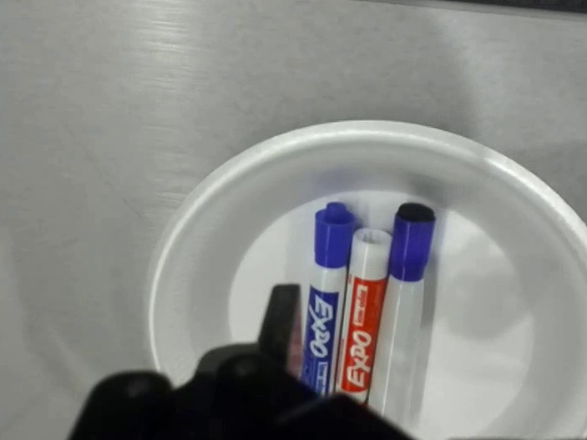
1. The red marker located at (361, 333) and the blue marker located at (323, 325): distance? [centimeters] Just the number.
2
2. Would you say the white marker located at (401, 341) or point (504, 71) is farther from the camera?
white marker located at (401, 341)
3. The red marker located at (361, 333) — depth? [centimeters] Just the number.
29
4. How far is the plate located at (518, 258) from where the picture was taken? [centimeters] Just the number.
27
